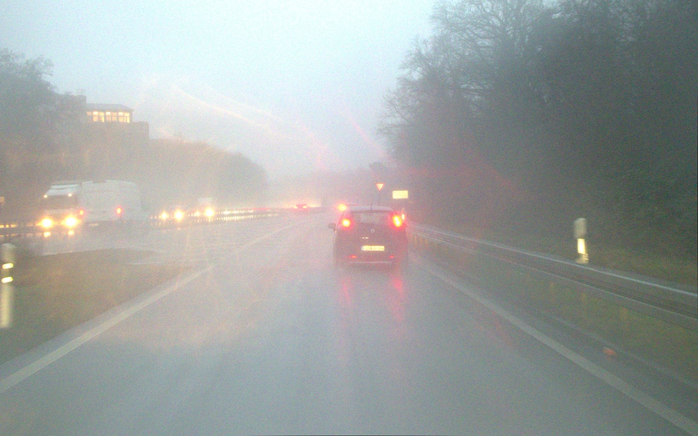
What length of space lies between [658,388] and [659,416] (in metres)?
1.69

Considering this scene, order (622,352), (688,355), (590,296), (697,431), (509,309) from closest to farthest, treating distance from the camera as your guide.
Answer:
1. (697,431)
2. (688,355)
3. (622,352)
4. (590,296)
5. (509,309)

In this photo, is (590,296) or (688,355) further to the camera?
(590,296)

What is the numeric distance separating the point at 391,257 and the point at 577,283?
1216 centimetres

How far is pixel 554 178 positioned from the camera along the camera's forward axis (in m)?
15.0

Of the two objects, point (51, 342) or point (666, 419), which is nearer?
point (666, 419)

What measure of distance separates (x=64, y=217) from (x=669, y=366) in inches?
278

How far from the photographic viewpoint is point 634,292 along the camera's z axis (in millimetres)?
14842

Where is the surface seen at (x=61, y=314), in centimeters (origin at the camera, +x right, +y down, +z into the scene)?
(-329, 116, 1440)

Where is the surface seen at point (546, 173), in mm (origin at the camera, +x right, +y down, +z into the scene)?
(2403, -476, 15013)

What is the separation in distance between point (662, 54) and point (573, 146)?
23.5 meters

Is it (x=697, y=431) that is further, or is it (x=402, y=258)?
(x=402, y=258)

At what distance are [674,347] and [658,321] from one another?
2.79 m

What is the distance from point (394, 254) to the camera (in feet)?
88.6

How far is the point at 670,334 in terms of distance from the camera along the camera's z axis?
509 inches

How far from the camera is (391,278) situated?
26974 mm

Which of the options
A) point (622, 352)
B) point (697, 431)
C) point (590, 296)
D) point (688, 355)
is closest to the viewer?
point (697, 431)

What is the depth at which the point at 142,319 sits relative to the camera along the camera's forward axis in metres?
16.3

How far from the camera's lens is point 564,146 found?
14972 mm

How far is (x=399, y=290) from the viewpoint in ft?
88.4

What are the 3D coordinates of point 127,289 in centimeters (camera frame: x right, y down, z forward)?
(-379, 130, 2150)

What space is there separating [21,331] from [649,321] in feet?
24.6

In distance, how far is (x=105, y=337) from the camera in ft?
46.4
